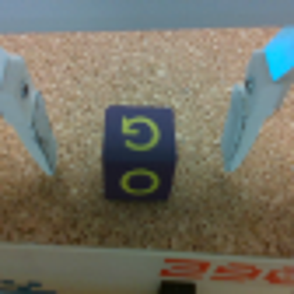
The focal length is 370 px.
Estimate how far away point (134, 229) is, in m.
0.184
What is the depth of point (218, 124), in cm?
23.2
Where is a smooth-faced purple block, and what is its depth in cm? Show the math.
Location: (138, 155)
Opposite edges: (138, 106), (138, 197)
Size in pixels = 197 − 106 = 91 px
True size ≈ 4.6 cm
Distance from the camera = focal length × true size ÷ size in pixels = 370 × 4.6 ÷ 91 = 18.7 cm
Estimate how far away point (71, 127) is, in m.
0.222
